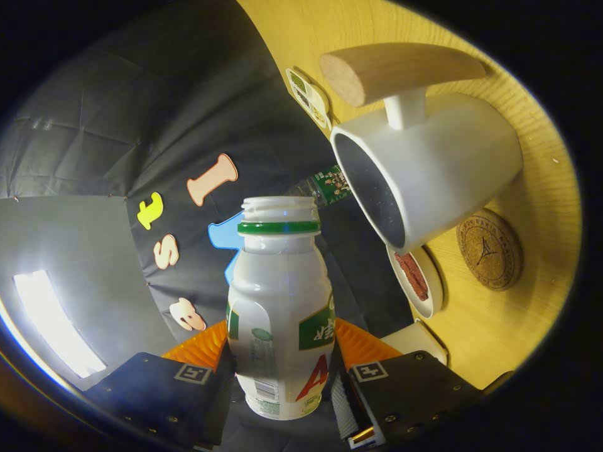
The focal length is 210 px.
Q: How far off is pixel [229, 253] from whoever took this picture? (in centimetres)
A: 82 centimetres
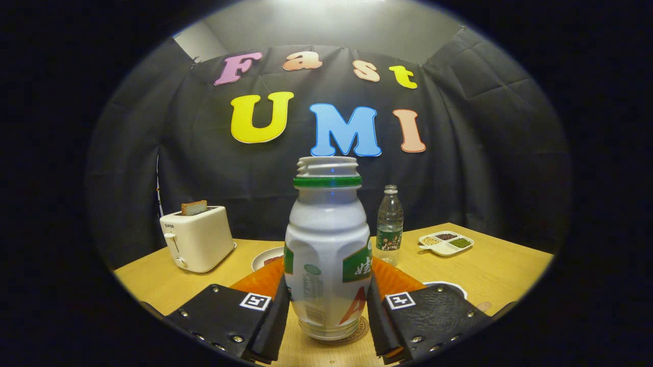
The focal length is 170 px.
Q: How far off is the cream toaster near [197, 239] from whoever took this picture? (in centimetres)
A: 24 centimetres
